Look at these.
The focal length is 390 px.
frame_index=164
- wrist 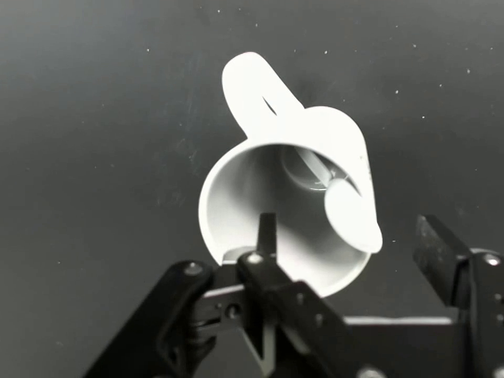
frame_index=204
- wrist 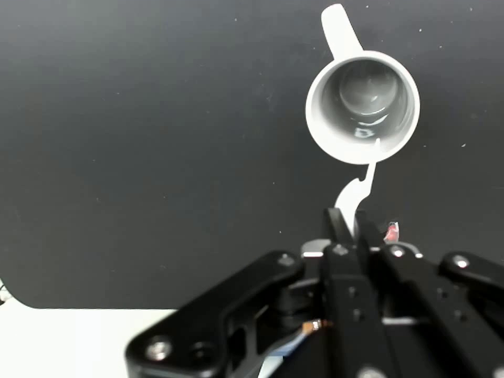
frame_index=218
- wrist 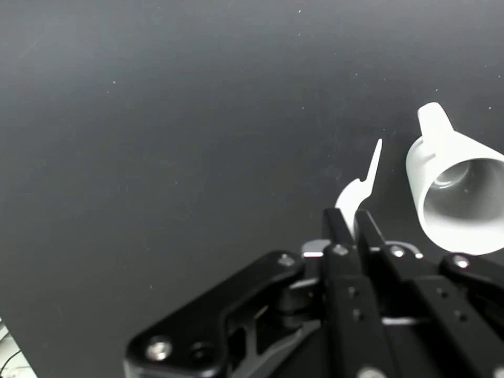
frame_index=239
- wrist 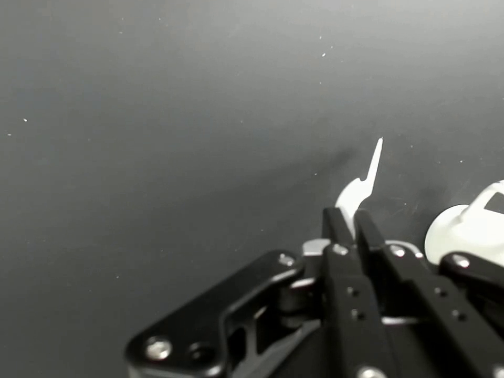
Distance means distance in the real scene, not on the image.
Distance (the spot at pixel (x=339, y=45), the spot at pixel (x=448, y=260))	233 mm
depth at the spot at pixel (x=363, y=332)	81 mm
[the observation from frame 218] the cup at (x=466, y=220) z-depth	334 mm
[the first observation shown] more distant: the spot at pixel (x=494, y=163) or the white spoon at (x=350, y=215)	The spot at pixel (x=494, y=163)
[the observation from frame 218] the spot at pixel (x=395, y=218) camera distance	444 mm
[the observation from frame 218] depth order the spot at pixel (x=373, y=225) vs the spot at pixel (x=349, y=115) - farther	The spot at pixel (x=349, y=115)
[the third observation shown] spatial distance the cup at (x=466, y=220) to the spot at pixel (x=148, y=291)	429 mm
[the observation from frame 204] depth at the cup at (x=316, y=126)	313 mm
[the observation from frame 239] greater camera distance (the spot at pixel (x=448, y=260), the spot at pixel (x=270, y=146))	The spot at pixel (x=270, y=146)
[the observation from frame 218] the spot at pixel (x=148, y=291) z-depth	565 mm
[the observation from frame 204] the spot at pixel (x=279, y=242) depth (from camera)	522 mm
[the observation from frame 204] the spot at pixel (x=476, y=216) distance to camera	426 mm
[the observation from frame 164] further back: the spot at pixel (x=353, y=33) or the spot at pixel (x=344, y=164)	The spot at pixel (x=353, y=33)
